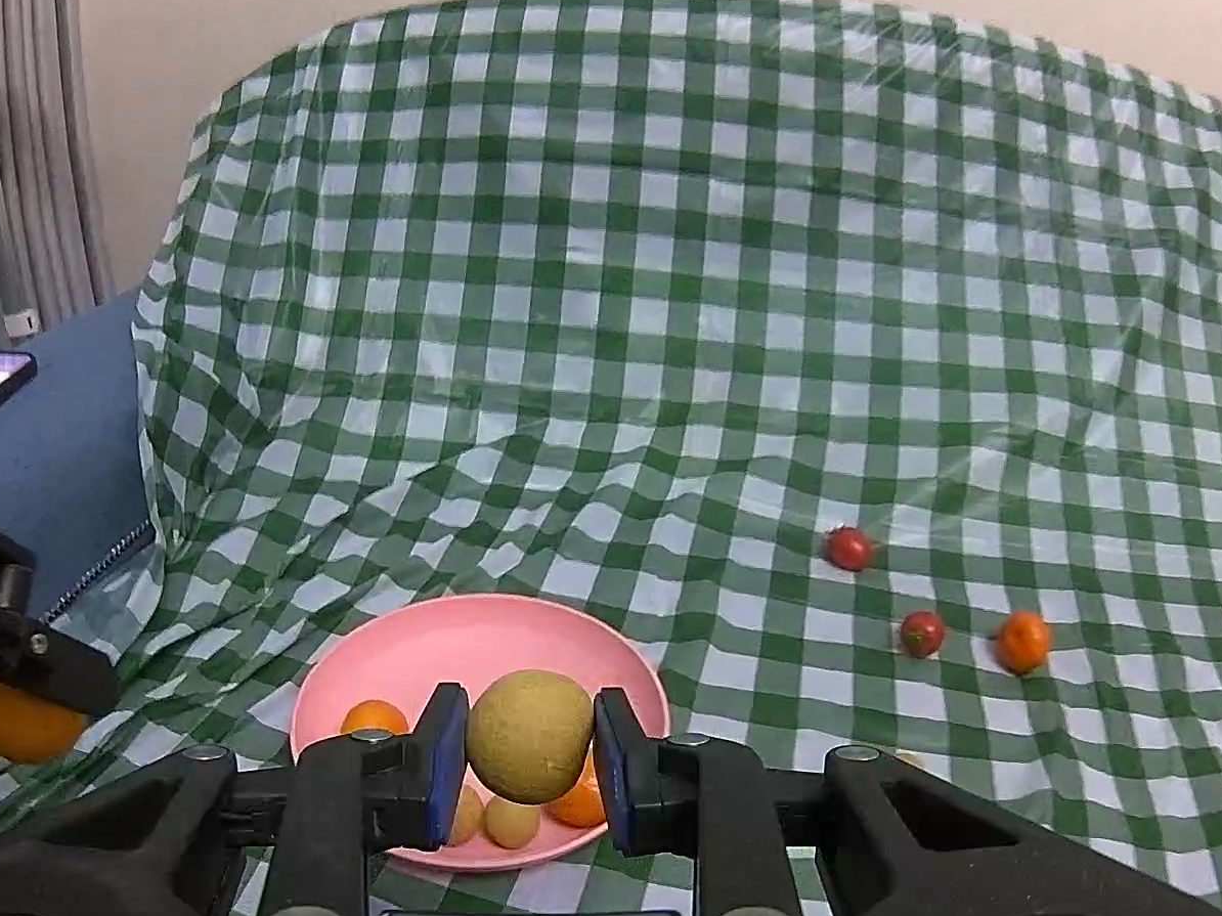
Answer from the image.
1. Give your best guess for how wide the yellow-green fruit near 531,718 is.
2.1 cm
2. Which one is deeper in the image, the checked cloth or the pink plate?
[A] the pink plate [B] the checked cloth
[B]
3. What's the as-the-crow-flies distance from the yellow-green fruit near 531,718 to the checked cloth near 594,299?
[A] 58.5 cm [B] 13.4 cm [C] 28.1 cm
[A]
